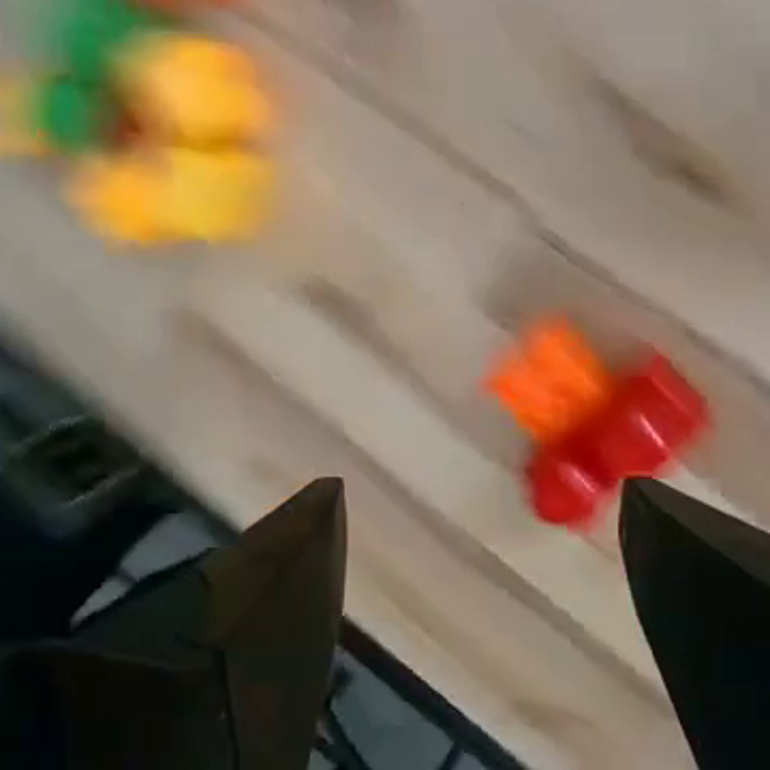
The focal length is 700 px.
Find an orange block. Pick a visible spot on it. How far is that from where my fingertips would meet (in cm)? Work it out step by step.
Where the fingertips would meet: pixel (492, 504), depth ~ 10.9 cm
Orange block: pixel (548, 383), depth ~ 23.9 cm
Forward = object depth - fingertip depth = 23.9 - 10.9 = 13.0 cm
Right of the fingertips ~ 3.2 cm
Down from the fingertips ~ -1.9 cm
Straight-line distance = sqrt(forward**2 + right**2 + down**2) = sqrt(13.0**2 + 3.2**2 + (-1.9)**2) = 13.5 cm
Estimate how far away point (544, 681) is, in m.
0.317
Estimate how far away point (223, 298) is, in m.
0.304
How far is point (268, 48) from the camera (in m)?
0.249
